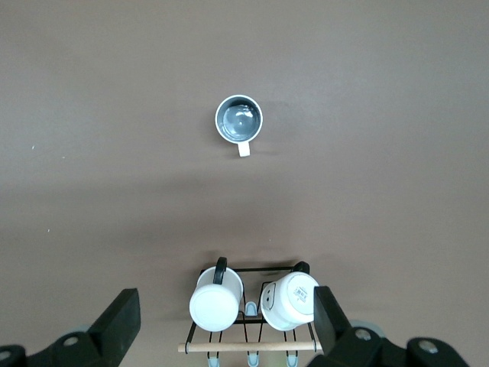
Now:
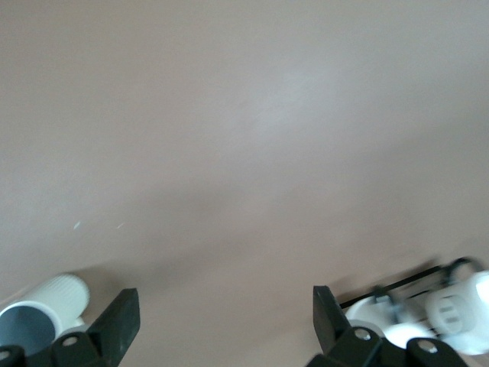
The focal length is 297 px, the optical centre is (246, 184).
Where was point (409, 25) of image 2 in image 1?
[321, 70]
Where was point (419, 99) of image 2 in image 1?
[315, 131]
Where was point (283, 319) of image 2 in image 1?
[166, 265]
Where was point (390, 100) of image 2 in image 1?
[290, 124]
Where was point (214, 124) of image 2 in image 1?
[149, 103]
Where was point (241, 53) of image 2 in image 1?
[182, 56]
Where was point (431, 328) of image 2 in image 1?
[262, 305]
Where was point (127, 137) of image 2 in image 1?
[85, 94]
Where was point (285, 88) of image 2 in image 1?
[209, 91]
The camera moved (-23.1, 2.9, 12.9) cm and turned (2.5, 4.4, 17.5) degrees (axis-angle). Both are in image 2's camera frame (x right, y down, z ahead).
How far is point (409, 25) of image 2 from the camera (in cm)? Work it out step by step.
Match in image 1: (321, 70)
Lens distortion: small
Without the rotation = (321, 70) rotated by (-2.5, -4.4, -17.5) degrees = (262, 72)
Shift in x = 262 − 409 = -147 px
Pixels from centre = 262 − 246 = 16 px
Depth = (focal length × move right − pixels from centre × move ahead) ÷ shift = (297 × (-23.1) − 16 × 12.9) ÷ (-147) = (-6860.7 − 206.4) ÷ (-147) = -7067.1 ÷ (-147) = 48.1 cm
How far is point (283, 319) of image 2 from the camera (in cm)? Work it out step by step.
Match in image 1: (166, 265)
Lens distortion: small
Without the rotation = (166, 265) rotated by (-2.5, -4.4, -17.5) degrees = (171, 305)
Shift in x = 171 − 283 = -112 px
Pixels from centre = 171 − 246 = -75 px
Depth = (focal length × move right − pixels from centre × move ahead) ÷ shift = (297 × (-23.1) − (-75) × 12.9) ÷ (-112) = (-6860.7 − (-967.5)) ÷ (-112) = -5893.2 ÷ (-112) = 52.6 cm
